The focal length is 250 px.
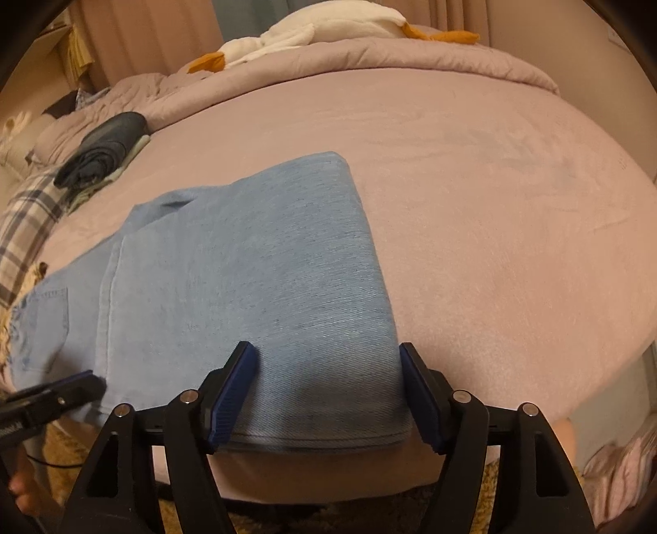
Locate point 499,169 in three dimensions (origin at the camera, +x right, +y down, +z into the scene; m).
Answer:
(0.150, -0.099, 0.170)

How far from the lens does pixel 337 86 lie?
354mm

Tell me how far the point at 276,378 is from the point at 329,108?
334mm

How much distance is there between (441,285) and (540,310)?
6.3 cm

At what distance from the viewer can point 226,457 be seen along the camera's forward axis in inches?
3.71

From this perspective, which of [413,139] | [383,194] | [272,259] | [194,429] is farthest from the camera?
[413,139]

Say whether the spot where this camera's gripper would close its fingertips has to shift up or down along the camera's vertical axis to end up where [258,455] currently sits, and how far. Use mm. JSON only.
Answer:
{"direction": "down", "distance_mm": 43}

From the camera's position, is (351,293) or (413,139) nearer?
(351,293)

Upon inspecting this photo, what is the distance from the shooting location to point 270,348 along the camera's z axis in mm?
113

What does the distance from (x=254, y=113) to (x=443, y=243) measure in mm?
368

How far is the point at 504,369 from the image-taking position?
94mm

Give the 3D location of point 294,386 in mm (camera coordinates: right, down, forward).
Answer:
(-15, 44, 102)

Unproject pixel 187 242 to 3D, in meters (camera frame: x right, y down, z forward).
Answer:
(-0.097, -0.028, 0.154)

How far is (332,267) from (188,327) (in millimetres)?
90

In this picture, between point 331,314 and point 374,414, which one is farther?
point 331,314

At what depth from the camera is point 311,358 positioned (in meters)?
0.106

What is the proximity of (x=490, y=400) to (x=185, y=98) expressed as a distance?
0.732 meters

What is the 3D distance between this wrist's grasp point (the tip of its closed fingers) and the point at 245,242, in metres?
0.080

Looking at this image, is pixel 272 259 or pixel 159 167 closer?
pixel 272 259

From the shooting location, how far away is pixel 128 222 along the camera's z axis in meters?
0.179

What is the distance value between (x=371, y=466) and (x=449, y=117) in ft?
1.117

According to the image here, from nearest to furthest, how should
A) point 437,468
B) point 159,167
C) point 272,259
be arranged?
point 437,468 → point 272,259 → point 159,167

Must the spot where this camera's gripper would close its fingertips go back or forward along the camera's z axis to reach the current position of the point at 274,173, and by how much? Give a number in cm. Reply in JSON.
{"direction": "forward", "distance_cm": 3.1}

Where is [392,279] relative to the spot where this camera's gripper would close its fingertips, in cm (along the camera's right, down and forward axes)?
(3.2, -3.8, 0.1)

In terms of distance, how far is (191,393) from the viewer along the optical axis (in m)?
0.072

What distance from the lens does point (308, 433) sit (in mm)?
90

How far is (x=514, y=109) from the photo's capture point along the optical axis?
0.824 feet
